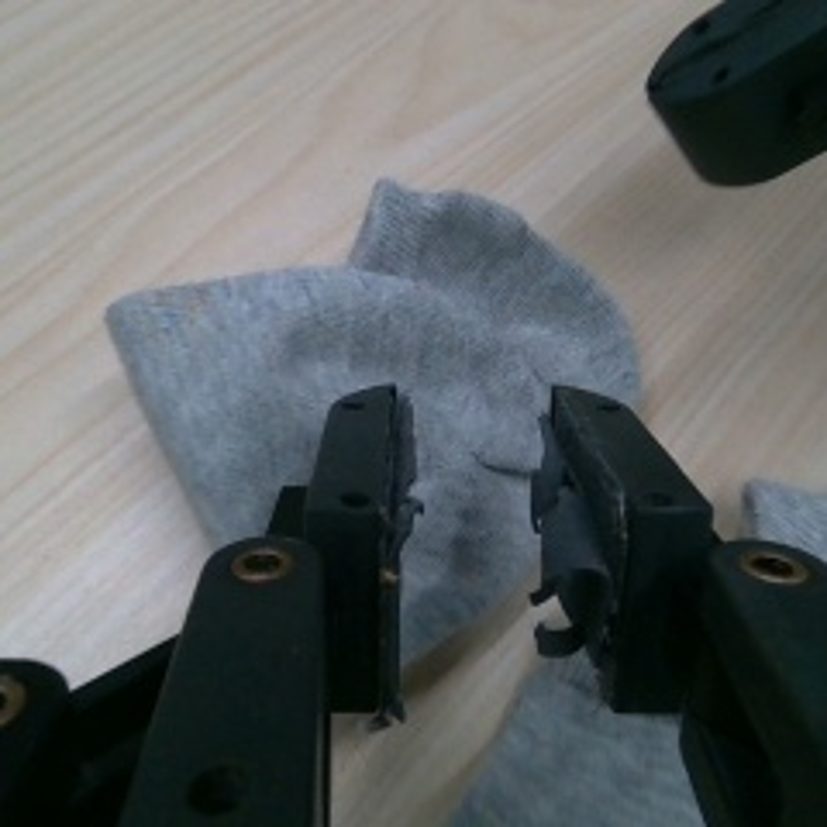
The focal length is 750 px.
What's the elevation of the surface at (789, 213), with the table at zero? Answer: about 0 millimetres
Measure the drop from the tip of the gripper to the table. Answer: about 30 millimetres
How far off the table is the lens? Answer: about 131 millimetres
